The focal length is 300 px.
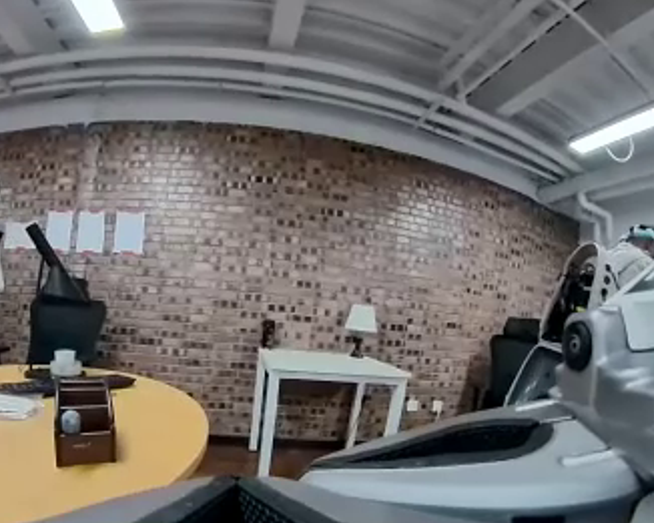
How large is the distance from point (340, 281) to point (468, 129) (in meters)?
1.621

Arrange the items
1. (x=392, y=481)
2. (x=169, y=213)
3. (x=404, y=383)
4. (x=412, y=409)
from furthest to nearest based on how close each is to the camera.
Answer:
(x=412, y=409) > (x=169, y=213) > (x=404, y=383) > (x=392, y=481)

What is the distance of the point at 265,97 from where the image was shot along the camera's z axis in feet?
7.649

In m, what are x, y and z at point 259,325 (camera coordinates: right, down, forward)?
(-0.458, 0.443, 2.052)

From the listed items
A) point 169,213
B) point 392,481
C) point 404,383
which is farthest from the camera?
point 169,213

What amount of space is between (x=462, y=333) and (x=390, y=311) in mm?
757

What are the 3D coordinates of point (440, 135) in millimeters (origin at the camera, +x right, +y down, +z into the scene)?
(1048, -1149, 2833)

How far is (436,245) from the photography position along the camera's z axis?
2637 millimetres

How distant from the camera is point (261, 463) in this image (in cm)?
140.2

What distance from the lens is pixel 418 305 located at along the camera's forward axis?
2497 mm

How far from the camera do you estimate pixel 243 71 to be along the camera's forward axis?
1894mm

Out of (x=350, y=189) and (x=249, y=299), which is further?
(x=350, y=189)

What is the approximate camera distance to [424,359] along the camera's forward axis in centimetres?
246.0

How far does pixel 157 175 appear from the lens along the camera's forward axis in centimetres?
197.8

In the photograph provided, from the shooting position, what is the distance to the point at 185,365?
184.0cm

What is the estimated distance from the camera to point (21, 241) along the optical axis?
1552mm

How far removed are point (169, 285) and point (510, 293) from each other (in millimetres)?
3013

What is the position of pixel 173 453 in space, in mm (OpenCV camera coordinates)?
(-268, 352, 428)

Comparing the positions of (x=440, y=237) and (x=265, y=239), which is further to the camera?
(x=440, y=237)

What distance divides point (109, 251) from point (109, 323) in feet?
1.730

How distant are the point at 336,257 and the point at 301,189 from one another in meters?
0.563

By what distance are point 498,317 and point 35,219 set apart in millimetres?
3999
